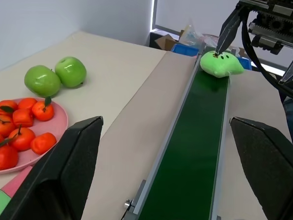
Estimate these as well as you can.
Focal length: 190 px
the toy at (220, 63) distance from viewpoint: 445 mm
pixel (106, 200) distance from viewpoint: 296 mm
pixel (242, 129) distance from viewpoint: 93 mm
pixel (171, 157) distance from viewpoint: 287 mm
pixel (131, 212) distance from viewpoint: 223 mm
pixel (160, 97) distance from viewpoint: 501 mm
